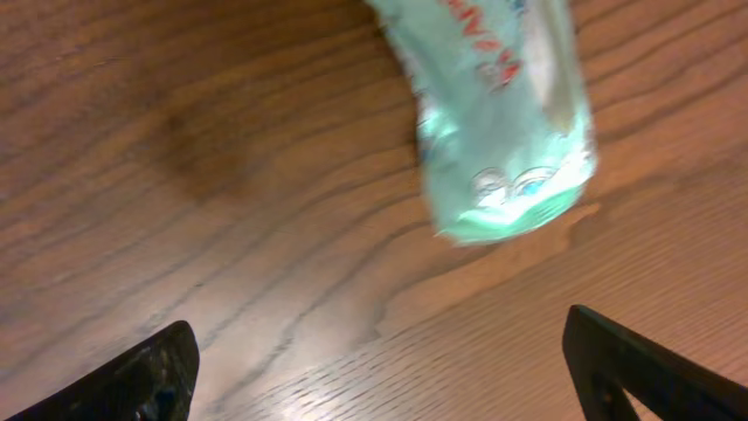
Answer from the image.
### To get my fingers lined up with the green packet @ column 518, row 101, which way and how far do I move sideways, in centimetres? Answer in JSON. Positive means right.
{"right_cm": 4.9}

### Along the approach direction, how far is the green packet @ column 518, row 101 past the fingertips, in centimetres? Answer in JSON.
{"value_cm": 5.9}

